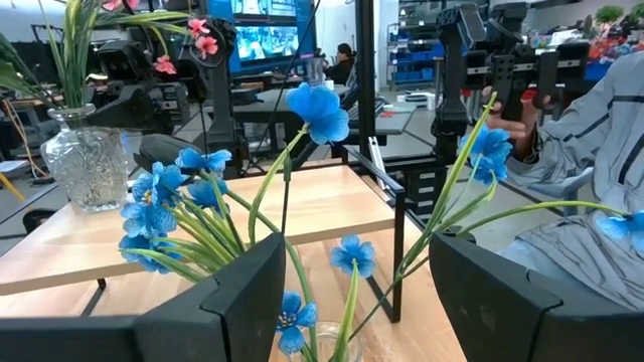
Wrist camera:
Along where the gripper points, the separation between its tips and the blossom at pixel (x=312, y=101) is 3 inches.
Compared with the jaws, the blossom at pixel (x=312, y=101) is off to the left.
